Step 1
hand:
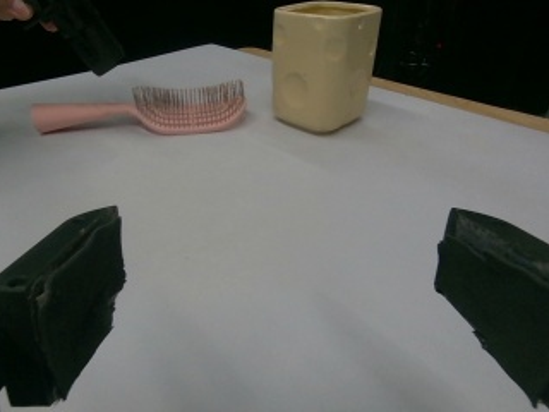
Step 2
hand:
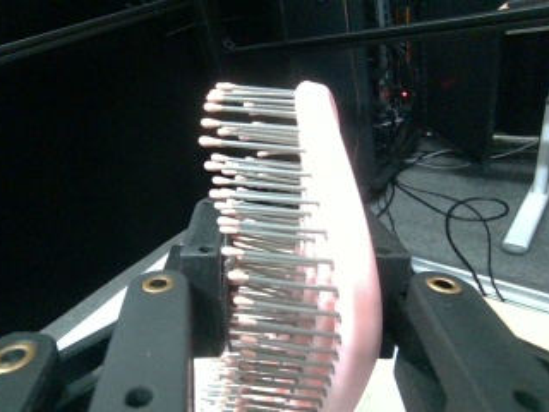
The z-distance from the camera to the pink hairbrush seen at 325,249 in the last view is 80 millimeters.
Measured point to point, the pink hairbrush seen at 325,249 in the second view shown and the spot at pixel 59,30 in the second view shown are 1169 millimeters apart.
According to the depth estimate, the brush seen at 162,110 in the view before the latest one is 391 millimeters from the camera.
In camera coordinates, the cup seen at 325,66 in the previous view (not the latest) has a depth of 335 millimeters.
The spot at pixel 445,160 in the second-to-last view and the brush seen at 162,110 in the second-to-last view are 282 millimeters apart.
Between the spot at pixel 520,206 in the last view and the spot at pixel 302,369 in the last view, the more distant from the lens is the spot at pixel 520,206 in the last view.
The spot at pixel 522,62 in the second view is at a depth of 1566 millimeters.
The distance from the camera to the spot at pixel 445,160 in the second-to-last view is 344 millimeters.
